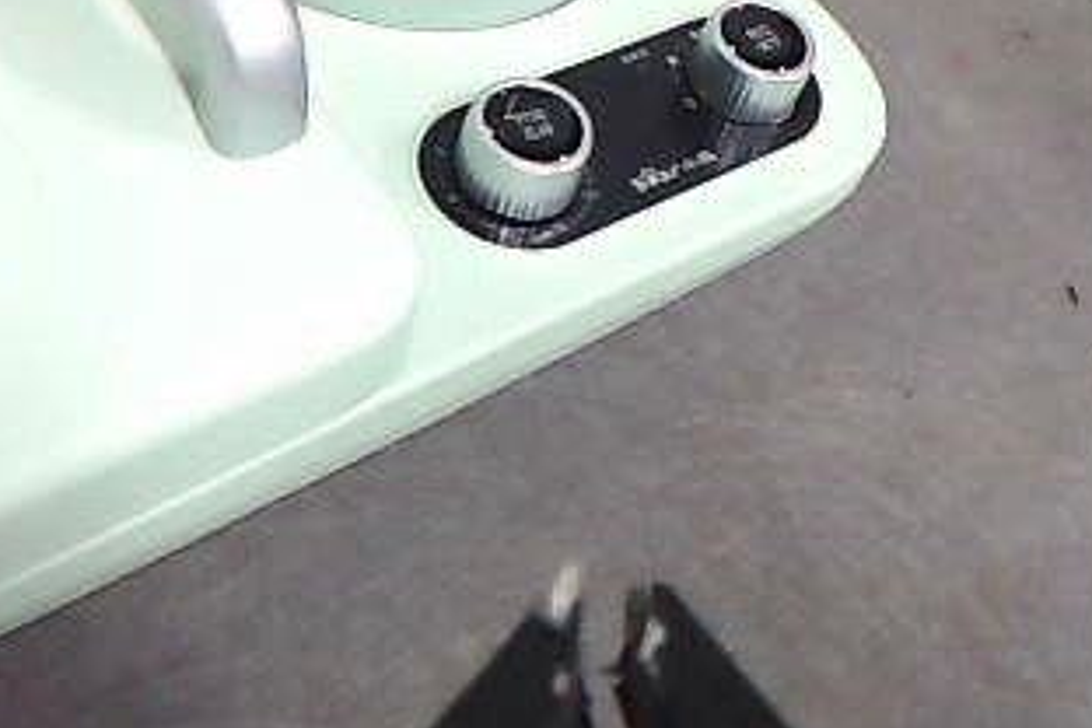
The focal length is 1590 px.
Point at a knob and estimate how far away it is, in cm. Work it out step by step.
Pixel: (523, 138)
Endpoints: (505, 218), (539, 82)
Apparent span = sqrt((539 - 505)^2 + (218 - 82)^2) = 140 px
Physical span ≈ 3.8 cm
Distance from the camera = focal length * physical span / apparent span = 1590 * 3.8 / 140 = 43.2 cm
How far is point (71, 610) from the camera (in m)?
0.37
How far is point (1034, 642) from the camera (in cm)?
44.8
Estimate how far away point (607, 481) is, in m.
0.44
